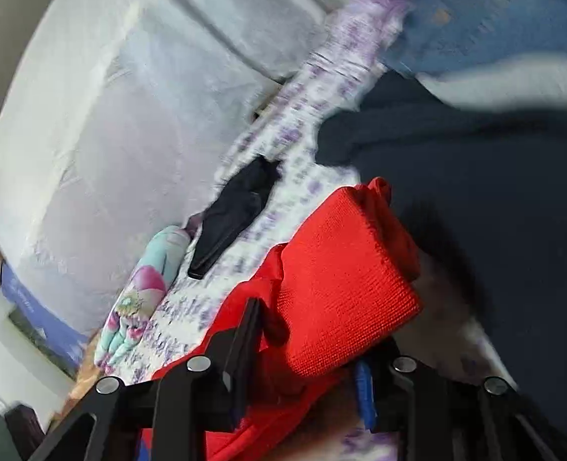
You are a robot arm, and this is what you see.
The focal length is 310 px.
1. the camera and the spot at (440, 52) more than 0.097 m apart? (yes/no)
Yes
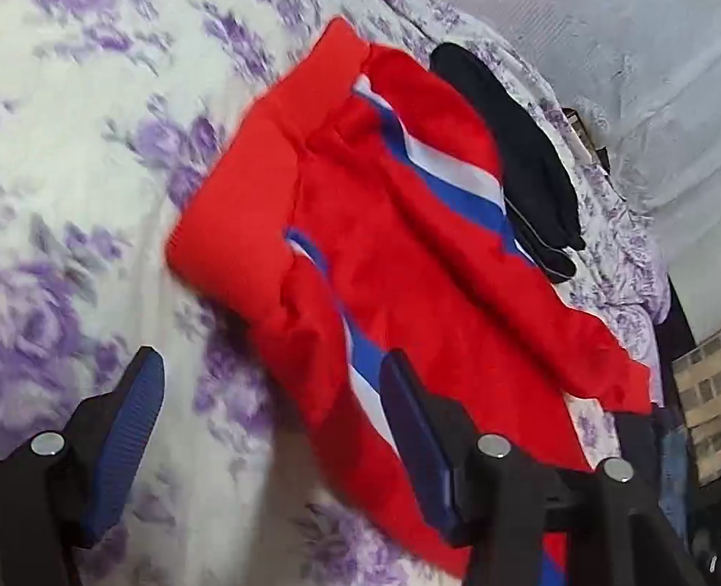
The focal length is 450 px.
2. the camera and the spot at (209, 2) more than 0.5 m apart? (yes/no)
No
